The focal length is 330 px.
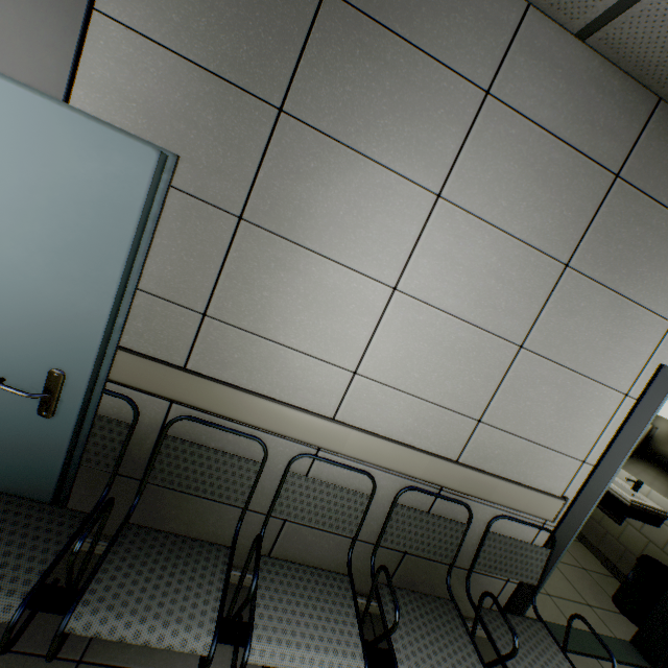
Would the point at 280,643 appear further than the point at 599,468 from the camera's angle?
No

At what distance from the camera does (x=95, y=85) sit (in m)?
1.34

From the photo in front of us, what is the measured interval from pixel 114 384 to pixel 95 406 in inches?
6.6

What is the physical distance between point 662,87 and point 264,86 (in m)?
1.83

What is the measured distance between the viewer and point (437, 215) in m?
1.64

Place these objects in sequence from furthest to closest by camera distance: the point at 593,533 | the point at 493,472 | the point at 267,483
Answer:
the point at 593,533 > the point at 493,472 > the point at 267,483

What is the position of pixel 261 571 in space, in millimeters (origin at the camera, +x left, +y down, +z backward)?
(349, 1143, -1608)

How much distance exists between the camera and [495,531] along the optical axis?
2.17 metres

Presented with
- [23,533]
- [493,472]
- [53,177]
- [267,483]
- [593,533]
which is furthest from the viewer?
[593,533]

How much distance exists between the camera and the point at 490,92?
1.53 meters

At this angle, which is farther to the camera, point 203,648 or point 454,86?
point 454,86

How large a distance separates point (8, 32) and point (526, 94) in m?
2.13

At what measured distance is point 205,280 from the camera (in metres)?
1.58

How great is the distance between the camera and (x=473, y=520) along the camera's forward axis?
6.98ft

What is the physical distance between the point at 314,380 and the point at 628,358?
1863mm

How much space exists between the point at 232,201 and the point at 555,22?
165 centimetres

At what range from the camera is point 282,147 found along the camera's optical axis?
148 centimetres

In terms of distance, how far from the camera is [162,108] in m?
1.39

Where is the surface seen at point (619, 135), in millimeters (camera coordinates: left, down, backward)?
(-1412, -984, -1652)

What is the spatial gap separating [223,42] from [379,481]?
89.1 inches

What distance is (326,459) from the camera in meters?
1.83

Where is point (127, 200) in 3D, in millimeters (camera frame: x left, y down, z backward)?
(781, -504, -1265)

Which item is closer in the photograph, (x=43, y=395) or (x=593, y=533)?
(x=43, y=395)
